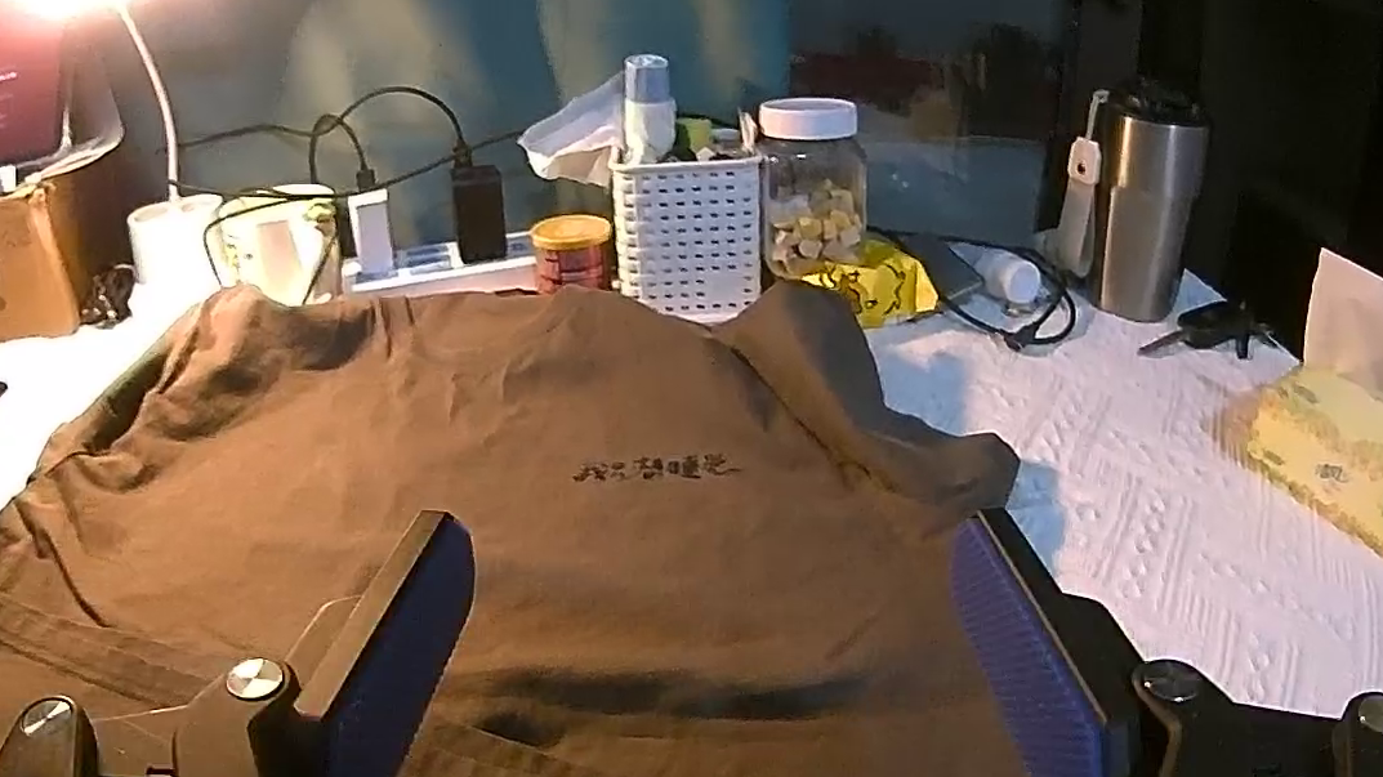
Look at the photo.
After turning the image 90 degrees counterclockwise, is the steel tumbler above or below the jar? above
If you flipped this picture across its vertical axis, on which side of the jar would the steel tumbler be: right or left? left
Which side of the image centre is crowded by the tissue box seen at (1355, 458), right or left? right
